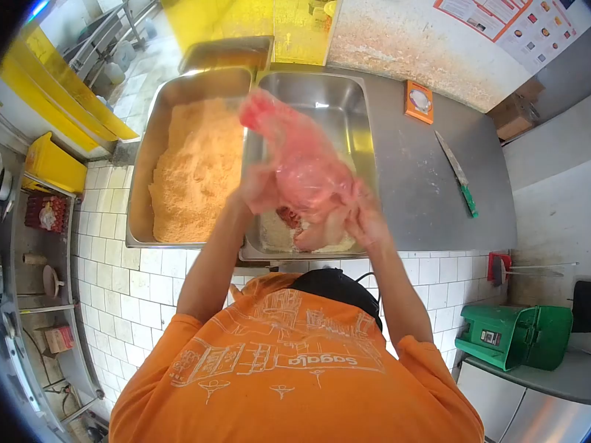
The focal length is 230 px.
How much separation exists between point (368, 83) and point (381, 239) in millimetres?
699

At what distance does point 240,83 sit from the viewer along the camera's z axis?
61.9 cm

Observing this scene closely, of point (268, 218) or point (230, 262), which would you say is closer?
point (230, 262)

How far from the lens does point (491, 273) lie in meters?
1.324

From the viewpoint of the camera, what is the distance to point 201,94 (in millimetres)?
621

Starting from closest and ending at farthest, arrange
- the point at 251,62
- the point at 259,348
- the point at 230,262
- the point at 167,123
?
1. the point at 259,348
2. the point at 230,262
3. the point at 167,123
4. the point at 251,62

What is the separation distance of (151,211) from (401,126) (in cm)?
84.2

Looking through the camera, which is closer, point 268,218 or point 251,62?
point 268,218

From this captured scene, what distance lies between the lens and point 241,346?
25.2cm

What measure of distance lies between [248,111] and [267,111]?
4.1 cm

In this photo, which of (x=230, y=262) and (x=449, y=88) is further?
(x=449, y=88)

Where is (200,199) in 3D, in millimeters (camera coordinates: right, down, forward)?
(-255, -59, 571)

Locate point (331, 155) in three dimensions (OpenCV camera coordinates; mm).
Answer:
(54, -99, 331)

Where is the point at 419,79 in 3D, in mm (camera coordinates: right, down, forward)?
(493, -586, 686)

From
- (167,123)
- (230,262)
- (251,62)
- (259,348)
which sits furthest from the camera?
(251,62)

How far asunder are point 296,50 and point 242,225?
0.694 metres

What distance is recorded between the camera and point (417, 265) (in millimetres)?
1398

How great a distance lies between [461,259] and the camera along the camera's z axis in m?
1.402

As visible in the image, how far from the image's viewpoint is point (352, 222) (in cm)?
35.8

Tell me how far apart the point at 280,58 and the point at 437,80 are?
25.37 inches

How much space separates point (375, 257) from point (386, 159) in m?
0.415

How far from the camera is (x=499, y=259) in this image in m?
1.310

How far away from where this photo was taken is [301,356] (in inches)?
9.39
